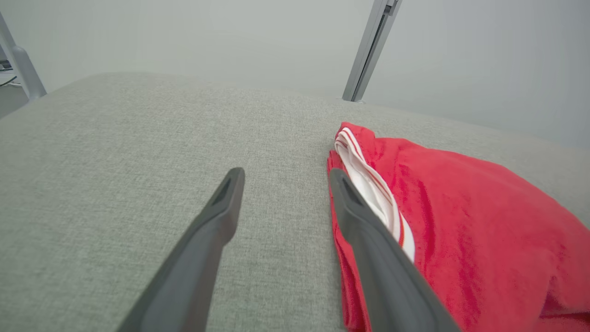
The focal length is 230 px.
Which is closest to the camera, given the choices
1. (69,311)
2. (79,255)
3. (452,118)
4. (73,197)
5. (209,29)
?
(69,311)

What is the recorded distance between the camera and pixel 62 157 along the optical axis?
0.185m

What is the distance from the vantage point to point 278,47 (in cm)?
59.7

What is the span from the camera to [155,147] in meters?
0.208

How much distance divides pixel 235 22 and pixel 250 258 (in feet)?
1.956

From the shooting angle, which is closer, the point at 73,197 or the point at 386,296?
the point at 386,296

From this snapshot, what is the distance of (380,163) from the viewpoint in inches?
7.59

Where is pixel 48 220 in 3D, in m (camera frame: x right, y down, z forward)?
(-0.164, 0.043, 0.141)

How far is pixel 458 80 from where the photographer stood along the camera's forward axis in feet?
2.089

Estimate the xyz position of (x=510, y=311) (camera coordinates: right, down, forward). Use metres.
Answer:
(0.116, 0.083, 0.113)

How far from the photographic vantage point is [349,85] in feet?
2.155

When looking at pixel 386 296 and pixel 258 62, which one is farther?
pixel 258 62

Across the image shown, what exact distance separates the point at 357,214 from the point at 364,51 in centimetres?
62.5

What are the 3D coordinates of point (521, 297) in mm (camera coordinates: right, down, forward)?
(127, 79, 118)

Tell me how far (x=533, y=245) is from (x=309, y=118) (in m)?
0.236

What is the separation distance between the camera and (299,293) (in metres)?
0.132

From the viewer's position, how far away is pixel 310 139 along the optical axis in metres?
0.254

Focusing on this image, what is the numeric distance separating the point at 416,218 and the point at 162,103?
29.7 centimetres

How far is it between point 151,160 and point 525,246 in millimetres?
290

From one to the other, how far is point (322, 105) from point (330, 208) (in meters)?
0.190

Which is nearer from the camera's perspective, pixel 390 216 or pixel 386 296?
pixel 386 296

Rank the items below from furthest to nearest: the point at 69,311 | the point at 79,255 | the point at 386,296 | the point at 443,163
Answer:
the point at 443,163, the point at 79,255, the point at 69,311, the point at 386,296

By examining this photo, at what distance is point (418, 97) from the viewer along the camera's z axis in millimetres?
679
